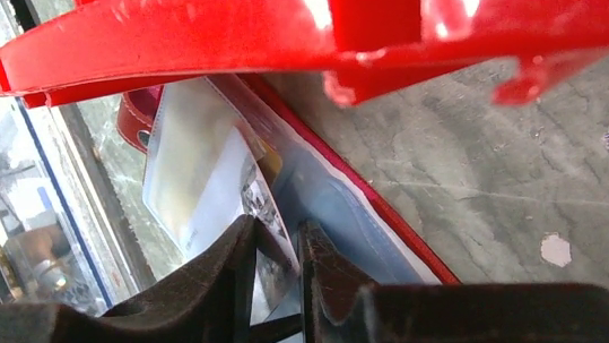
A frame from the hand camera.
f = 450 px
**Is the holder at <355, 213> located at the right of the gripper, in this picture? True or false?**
True

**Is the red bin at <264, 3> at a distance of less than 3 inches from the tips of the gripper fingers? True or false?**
False

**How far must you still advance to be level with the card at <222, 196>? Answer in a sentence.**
To be level with the card at <222, 196>, the gripper must still advance 14 millimetres.

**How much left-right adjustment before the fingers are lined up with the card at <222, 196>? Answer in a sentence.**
To line the gripper up with the card at <222, 196>, it needs to move 24 millimetres to the left.

